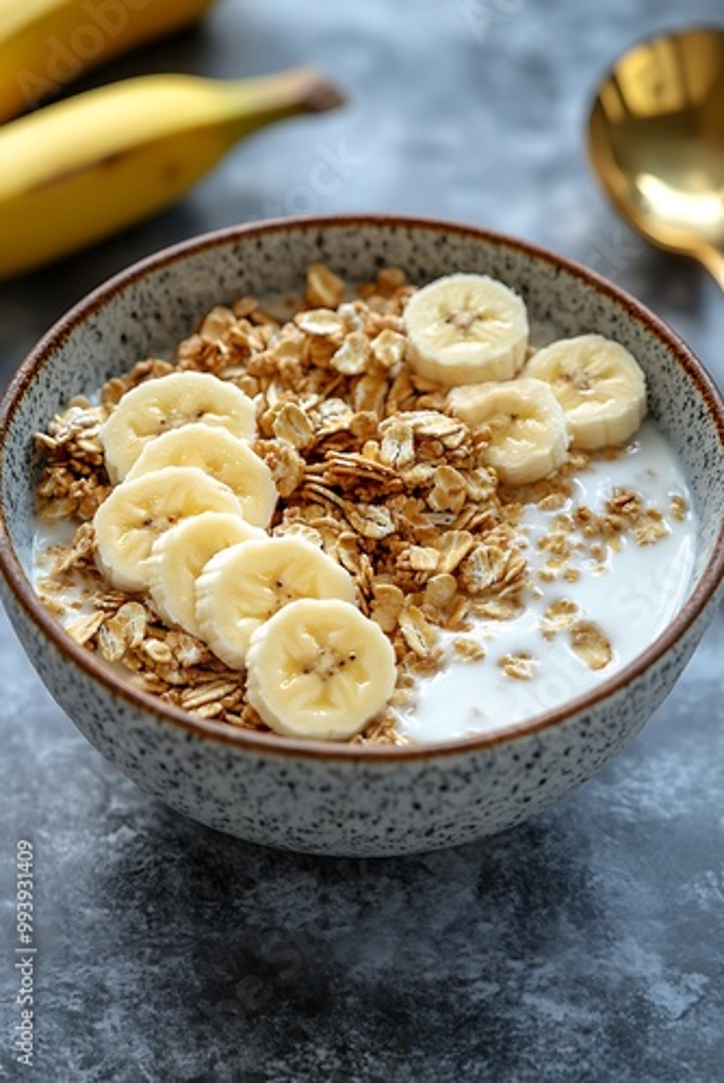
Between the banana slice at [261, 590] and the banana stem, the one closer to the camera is the banana slice.
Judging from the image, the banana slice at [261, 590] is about 3 centimetres long.
